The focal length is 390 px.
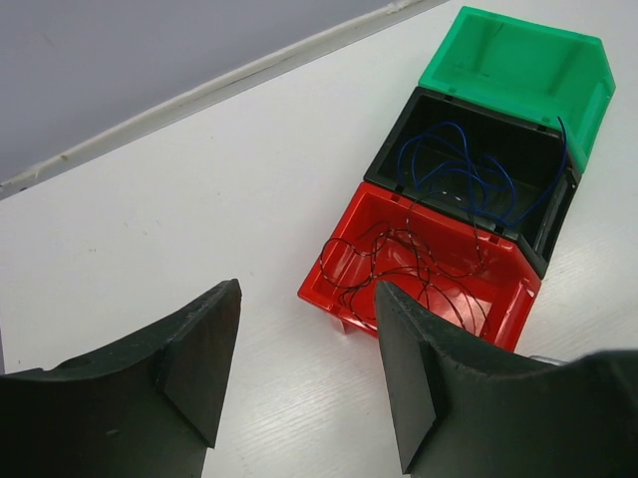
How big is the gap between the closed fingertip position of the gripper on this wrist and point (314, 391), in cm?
24.9

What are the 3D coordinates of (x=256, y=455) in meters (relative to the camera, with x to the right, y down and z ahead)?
(-0.059, 0.191, 0.351)

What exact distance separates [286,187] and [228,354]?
1.110 ft

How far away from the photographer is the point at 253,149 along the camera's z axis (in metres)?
0.48

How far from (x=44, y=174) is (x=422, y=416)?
583mm

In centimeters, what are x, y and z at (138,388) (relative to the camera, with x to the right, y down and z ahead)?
(-3.2, 2.5, 6.8)

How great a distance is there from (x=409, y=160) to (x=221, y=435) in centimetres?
33.5

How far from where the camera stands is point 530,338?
1.178 feet

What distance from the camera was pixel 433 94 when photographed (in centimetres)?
37.9

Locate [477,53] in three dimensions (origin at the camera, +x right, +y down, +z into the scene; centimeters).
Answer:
(18.0, -22.2, 44.7)

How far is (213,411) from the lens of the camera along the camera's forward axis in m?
0.11

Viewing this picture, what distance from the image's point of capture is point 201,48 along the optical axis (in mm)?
480

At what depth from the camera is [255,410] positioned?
0.36m

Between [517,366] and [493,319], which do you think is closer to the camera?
[517,366]

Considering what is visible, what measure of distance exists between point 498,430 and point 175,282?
0.41m

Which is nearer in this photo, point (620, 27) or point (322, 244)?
point (322, 244)

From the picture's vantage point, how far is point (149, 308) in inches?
16.37

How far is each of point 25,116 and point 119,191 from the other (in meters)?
0.13

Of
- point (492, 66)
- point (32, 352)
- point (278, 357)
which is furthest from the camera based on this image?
point (492, 66)

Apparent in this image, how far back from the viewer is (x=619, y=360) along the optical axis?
0.108 ft

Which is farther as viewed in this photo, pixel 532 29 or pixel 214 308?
pixel 532 29

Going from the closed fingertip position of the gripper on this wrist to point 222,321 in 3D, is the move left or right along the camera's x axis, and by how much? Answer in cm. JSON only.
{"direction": "left", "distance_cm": 2.5}

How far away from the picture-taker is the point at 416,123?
390 millimetres

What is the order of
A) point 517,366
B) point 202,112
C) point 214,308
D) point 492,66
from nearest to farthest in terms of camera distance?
point 517,366
point 214,308
point 492,66
point 202,112

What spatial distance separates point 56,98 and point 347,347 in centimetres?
43.4

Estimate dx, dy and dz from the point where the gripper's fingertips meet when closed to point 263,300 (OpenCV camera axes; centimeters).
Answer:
(-5.5, 4.1, 25.6)

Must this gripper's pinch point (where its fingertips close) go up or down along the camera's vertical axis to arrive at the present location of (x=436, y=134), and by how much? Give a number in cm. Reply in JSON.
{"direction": "up", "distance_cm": 13.2}
